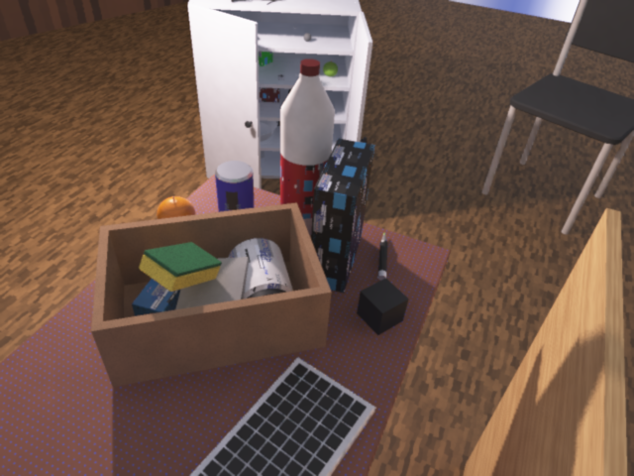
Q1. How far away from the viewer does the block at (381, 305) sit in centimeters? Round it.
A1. 74 centimetres

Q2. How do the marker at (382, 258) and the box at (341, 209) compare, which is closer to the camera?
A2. the box

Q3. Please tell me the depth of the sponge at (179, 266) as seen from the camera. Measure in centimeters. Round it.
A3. 65 centimetres

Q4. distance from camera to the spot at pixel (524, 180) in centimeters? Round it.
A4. 239 centimetres

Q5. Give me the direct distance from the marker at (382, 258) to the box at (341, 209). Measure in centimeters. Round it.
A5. 19 centimetres

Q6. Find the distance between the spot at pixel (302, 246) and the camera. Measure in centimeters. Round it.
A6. 75 centimetres

